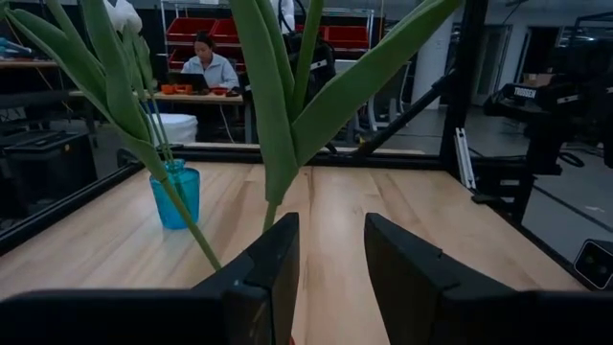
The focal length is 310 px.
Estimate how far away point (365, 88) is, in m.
0.105
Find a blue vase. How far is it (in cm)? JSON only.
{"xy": [186, 175], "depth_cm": 45.9}
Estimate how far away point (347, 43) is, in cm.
378.9
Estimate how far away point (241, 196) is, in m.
0.586
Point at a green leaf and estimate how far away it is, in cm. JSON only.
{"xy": [354, 85], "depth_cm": 10.5}
